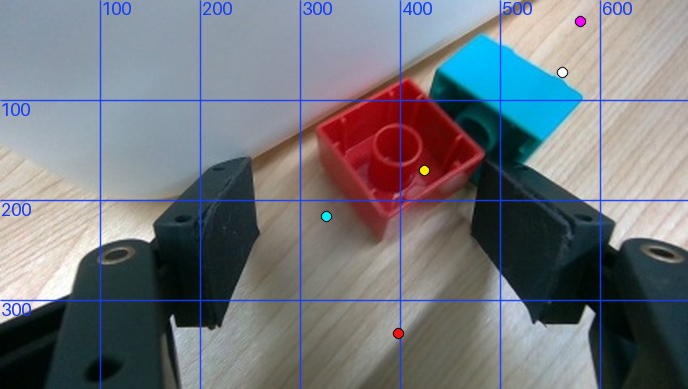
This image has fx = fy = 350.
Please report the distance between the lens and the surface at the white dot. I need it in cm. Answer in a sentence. The depth of the surface at the white dot is 12.8 cm.
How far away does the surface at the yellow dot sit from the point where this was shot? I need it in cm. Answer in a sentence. Measured from the camera, the surface at the yellow dot is 10.9 cm away.
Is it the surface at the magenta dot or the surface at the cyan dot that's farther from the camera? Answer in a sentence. Between the surface at the magenta dot and the surface at the cyan dot, the more distant from the lens is the surface at the magenta dot.
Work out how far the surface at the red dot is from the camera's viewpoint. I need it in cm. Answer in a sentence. Seen from the camera, the surface at the red dot lies at a depth of 9.3 cm.
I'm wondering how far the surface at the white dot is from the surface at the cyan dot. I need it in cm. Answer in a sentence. The surface at the cyan dot and the surface at the white dot sit about 10.2 cm from each other.
